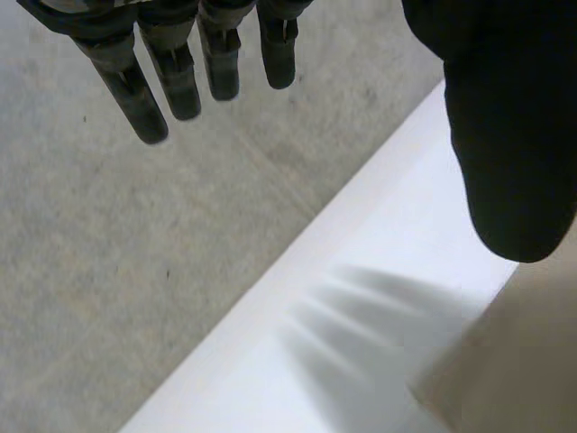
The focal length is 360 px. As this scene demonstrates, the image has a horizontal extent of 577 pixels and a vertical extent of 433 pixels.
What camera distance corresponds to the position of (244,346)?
398 millimetres

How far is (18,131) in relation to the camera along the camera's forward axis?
436 millimetres

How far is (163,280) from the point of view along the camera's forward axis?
19.12 inches

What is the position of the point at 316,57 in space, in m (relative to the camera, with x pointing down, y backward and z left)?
(-0.257, -0.559, -0.044)

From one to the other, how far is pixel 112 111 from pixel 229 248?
243 millimetres

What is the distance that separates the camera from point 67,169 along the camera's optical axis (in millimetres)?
452

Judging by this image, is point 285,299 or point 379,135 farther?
point 379,135

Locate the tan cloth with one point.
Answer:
(518,361)

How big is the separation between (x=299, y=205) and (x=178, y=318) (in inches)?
9.43

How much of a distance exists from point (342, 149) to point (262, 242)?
197 millimetres

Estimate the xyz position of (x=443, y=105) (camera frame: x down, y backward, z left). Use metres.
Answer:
(-0.176, -0.541, -0.236)

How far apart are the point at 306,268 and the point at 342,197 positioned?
14.8cm

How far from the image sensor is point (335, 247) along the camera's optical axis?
430mm

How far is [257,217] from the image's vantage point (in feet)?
1.726

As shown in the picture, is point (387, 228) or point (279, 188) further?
point (279, 188)

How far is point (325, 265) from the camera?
0.412 meters

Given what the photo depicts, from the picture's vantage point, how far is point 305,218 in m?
0.548
